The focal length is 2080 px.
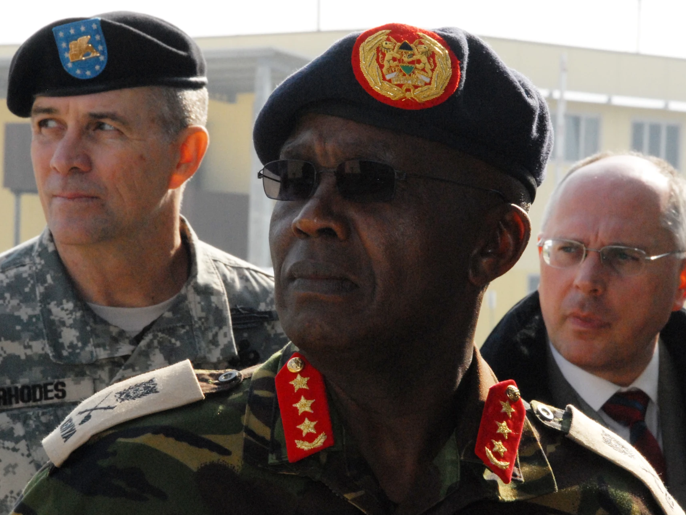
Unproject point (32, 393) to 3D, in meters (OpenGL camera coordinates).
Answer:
(-0.82, -0.36, -5.49)

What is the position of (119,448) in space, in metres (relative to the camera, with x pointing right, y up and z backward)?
(-0.37, -0.32, -3.45)

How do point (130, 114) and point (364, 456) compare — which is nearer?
point (364, 456)

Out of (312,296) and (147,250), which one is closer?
(312,296)

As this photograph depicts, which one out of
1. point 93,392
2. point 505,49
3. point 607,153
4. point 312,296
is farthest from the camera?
point 505,49

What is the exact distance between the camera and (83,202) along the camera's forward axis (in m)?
5.77

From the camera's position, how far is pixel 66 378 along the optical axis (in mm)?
5574

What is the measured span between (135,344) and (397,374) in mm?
2244

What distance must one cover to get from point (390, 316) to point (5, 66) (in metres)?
47.7

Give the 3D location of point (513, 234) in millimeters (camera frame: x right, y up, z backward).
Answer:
(321, 42, -3909)

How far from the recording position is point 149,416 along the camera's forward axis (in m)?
3.58

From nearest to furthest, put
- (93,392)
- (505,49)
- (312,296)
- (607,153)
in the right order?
(312,296), (93,392), (607,153), (505,49)

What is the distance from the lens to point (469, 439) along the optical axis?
12.2ft

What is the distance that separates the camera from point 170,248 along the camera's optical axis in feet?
20.6

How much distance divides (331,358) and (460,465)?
1.06 ft

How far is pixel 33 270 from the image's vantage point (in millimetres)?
5871

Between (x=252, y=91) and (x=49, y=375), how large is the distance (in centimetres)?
4775

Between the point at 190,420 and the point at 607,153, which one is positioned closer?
the point at 190,420

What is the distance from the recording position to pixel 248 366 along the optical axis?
612 centimetres

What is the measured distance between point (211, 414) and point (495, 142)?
0.70 m

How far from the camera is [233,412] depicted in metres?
3.65

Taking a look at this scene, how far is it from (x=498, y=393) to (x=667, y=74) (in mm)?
55785

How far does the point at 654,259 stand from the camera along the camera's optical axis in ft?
20.5
